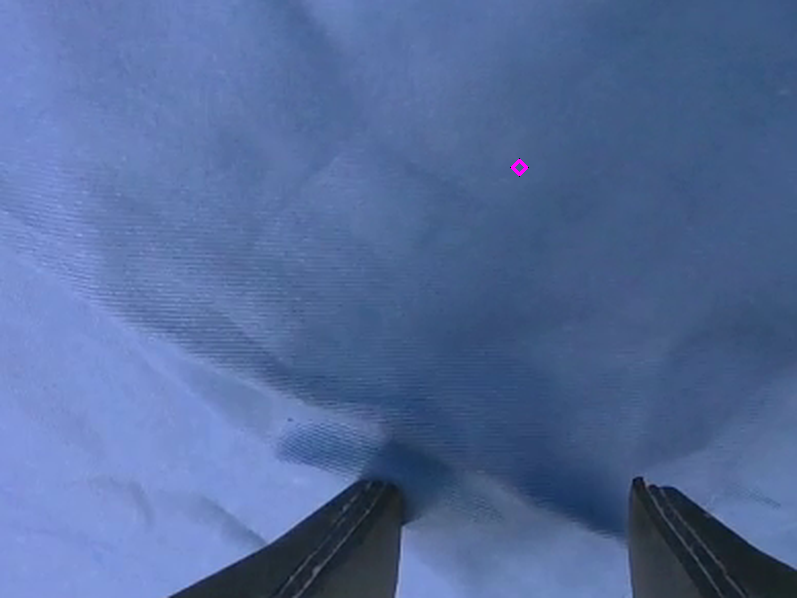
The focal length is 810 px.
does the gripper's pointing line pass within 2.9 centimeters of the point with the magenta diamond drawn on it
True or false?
false

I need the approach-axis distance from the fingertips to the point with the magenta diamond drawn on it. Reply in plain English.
The remaining forward travel before the fingers are even with the point with the magenta diamond drawn on it is 3.7 centimeters.

